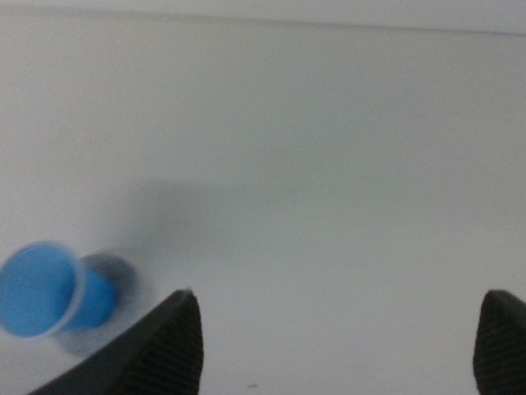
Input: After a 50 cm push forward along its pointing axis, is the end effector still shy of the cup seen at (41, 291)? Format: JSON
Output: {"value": false}
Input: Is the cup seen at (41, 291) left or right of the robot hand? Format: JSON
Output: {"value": "left"}
